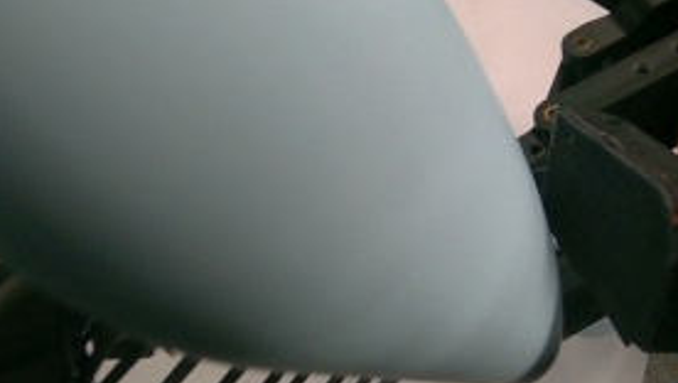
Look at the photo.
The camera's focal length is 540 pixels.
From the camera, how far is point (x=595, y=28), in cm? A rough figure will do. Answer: 14 cm.
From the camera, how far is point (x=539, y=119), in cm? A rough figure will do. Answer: 14 cm.
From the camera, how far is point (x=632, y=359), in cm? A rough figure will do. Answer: 22 cm.
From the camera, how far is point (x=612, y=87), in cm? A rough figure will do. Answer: 13 cm.
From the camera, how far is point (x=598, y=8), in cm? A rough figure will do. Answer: 43 cm.
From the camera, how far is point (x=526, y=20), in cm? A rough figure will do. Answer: 38 cm.
